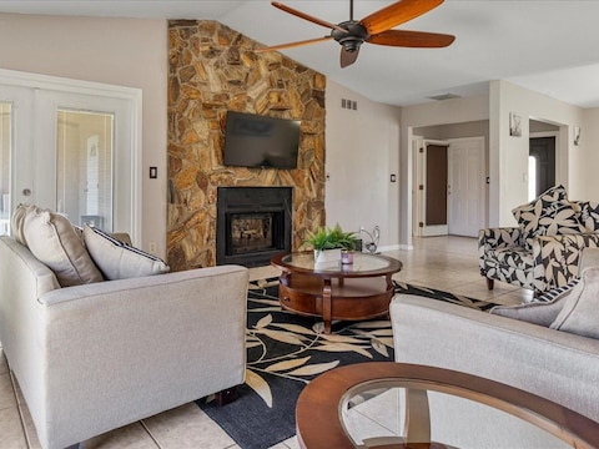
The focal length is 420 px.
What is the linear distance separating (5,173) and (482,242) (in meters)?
4.43

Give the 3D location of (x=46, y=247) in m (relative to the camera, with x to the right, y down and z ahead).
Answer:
(-1.01, 0.09, 1.59)

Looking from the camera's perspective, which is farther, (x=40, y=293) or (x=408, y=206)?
(x=408, y=206)

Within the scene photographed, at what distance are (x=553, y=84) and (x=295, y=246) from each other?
13.0 ft

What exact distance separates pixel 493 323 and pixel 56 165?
384 centimetres

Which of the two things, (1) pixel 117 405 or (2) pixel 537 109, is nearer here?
(1) pixel 117 405

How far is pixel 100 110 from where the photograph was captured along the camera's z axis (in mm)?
3908

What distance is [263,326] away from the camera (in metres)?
2.96

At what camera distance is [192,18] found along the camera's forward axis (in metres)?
4.47

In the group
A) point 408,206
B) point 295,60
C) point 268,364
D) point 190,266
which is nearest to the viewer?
point 268,364

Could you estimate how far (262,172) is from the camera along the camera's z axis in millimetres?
5261

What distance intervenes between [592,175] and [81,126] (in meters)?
7.67

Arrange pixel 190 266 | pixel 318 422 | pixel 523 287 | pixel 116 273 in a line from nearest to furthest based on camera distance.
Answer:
pixel 318 422
pixel 116 273
pixel 523 287
pixel 190 266

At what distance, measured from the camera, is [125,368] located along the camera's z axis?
1.48 metres

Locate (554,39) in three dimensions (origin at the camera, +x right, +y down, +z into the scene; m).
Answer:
(2.45, -1.79, 4.22)

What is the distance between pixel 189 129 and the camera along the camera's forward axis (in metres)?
4.58

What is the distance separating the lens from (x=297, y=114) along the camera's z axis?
5610mm

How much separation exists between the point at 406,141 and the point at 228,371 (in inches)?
237

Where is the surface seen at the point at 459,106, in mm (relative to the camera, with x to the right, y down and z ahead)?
(2345, -1736, 6334)

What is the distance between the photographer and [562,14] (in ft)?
12.4

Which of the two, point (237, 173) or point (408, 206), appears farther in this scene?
point (408, 206)

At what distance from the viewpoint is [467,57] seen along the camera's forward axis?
15.7 ft

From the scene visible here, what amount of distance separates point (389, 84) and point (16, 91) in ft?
14.6
